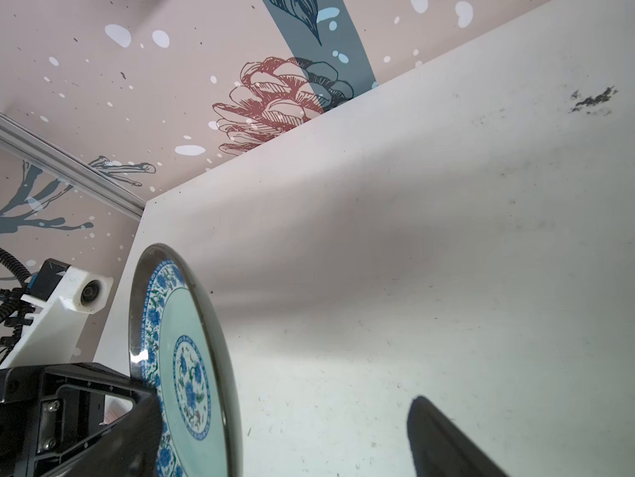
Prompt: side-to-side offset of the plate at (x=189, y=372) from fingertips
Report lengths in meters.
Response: Left: 0.055 m.

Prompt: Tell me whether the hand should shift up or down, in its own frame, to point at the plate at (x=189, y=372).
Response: Down.

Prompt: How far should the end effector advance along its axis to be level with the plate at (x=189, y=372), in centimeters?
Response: 5.7 cm.

